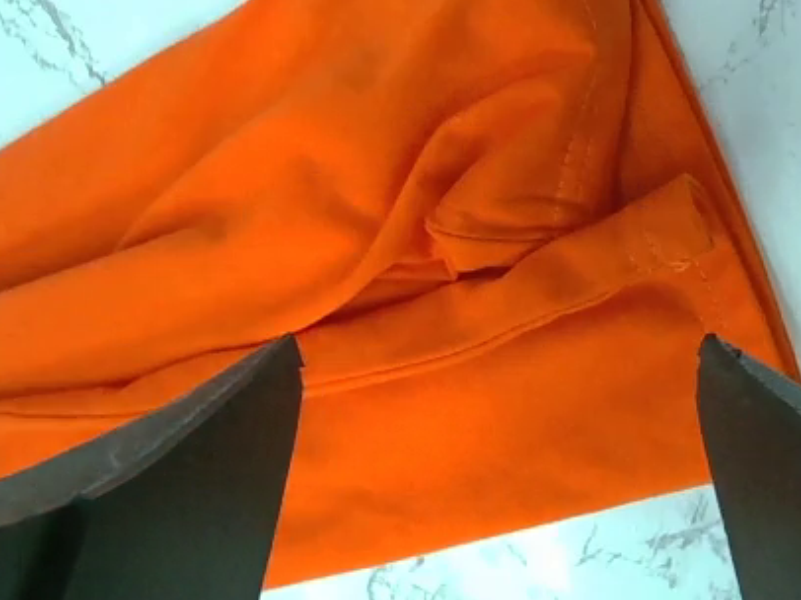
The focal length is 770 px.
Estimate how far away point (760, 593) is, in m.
0.117
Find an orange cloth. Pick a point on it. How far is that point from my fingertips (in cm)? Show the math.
Where the fingertips would meet: pixel (497, 362), depth ≈ 14.9 cm
Orange cloth: pixel (435, 162), depth ≈ 21.8 cm
Forward = object depth - fingertip depth = 21.8 - 14.9 = 6.9 cm
Right of the fingertips ≈ -1.8 cm
Down from the fingertips ≈ -4.7 cm
Total distance = sqrt(forward^2 + right^2 + down^2) = sqrt(6.9^2 + (-1.8)^2 + (-4.7)^2) = 8.5 cm
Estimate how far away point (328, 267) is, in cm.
23.5
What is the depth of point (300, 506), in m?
0.263
